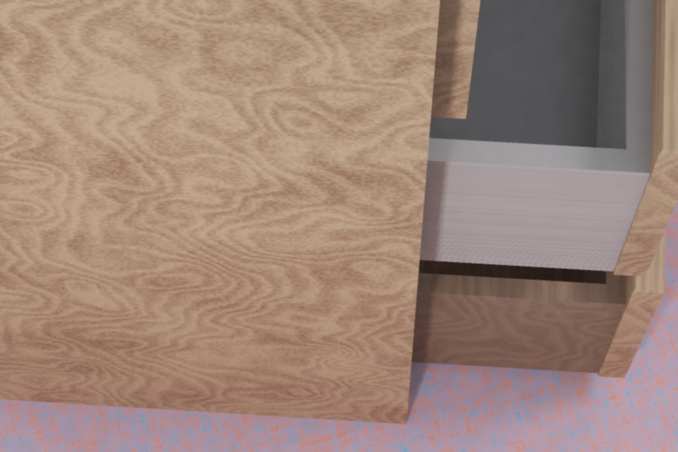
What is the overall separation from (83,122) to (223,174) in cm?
5.5

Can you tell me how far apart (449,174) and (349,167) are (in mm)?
81

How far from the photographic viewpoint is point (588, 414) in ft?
3.173

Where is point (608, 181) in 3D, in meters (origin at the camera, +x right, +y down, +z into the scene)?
(0.091, -0.015, 0.718)

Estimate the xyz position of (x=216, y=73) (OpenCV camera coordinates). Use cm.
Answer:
(-3.4, -4.2, 58.3)

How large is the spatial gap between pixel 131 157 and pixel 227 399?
0.308m

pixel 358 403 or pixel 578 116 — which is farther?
pixel 358 403

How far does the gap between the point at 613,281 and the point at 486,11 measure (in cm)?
12.0

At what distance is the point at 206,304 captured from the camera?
802 mm

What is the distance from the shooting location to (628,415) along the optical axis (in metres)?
0.967

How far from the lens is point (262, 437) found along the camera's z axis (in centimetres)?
96.6

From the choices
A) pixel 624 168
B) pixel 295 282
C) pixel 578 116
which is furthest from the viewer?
pixel 578 116

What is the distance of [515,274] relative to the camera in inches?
38.16

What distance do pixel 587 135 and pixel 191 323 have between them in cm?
17.1

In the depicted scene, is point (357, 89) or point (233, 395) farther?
point (233, 395)

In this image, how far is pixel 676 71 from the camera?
69.2 centimetres

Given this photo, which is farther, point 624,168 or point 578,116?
point 578,116

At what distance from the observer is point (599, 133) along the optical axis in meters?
0.814

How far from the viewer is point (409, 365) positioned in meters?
0.867

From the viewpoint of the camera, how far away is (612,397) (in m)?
0.969

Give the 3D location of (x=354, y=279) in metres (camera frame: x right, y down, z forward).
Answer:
(0.005, 0.019, 0.758)

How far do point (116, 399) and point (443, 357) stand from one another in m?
0.149

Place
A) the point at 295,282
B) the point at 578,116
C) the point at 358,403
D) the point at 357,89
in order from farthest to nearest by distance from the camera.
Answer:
1. the point at 358,403
2. the point at 578,116
3. the point at 295,282
4. the point at 357,89
